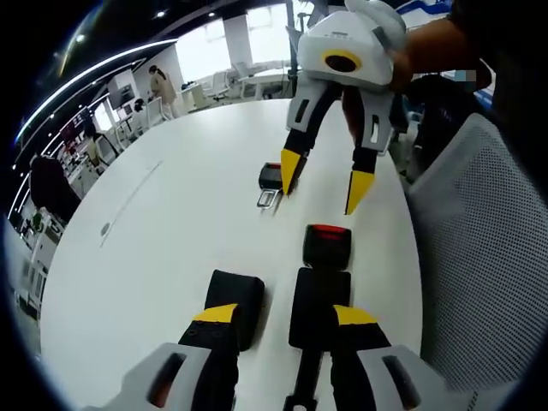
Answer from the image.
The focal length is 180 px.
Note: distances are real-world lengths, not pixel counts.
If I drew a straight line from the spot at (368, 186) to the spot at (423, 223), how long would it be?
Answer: 136 millimetres
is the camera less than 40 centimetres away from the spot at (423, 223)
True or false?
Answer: true
